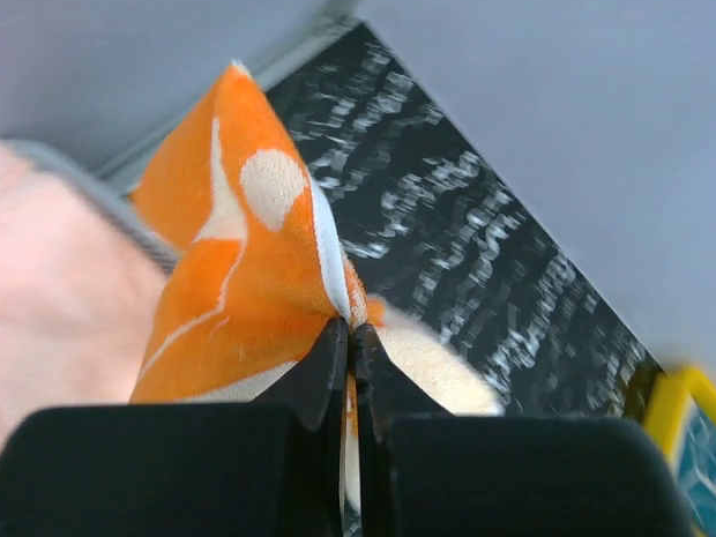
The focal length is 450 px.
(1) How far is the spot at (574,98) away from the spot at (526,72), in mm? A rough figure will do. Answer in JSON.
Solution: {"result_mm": 71}
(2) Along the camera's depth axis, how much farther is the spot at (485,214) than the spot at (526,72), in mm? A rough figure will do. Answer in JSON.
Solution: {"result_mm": 107}
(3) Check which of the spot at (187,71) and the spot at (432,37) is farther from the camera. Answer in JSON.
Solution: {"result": "spot at (432,37)"}
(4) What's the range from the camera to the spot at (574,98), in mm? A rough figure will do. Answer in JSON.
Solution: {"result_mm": 570}
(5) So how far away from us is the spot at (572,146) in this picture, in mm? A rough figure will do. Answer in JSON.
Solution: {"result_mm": 618}
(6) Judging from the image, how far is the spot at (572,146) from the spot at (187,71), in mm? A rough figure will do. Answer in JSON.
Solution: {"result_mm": 499}
